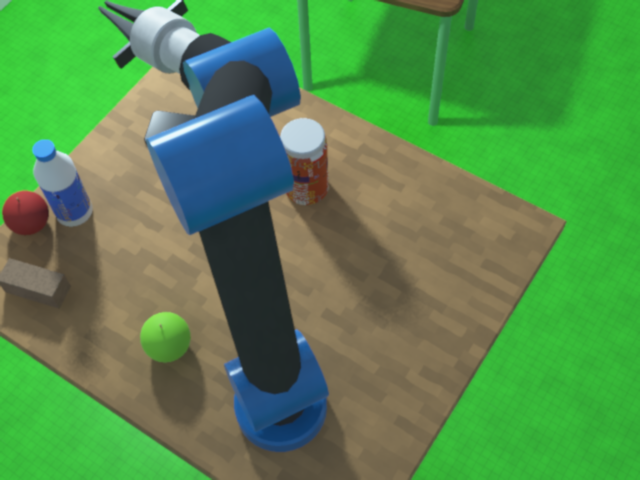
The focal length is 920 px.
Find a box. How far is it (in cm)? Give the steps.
Position in the image: (34, 283)
Endpoints: (29, 299), (39, 267)
Apparent span = sqrt((39 - 29)^2 + (299 - 267)^2) = 34 px
True span: about 5.0 cm
Distance = focal length * true span / apparent span = 920 * 5.0 / 34 = 135.3 cm
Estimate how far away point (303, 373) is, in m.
1.136
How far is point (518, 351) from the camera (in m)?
2.245
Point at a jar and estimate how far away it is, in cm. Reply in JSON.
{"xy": [307, 160], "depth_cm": 132.6}
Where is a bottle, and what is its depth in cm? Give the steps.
Position in the image: (61, 184)
Endpoints: (42, 191), (77, 173)
Apparent span = sqrt((77 - 42)^2 + (191 - 173)^2) = 39 px
True span: about 5.8 cm
Distance = focal length * true span / apparent span = 920 * 5.8 / 39 = 136.8 cm
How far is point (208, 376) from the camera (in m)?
1.292
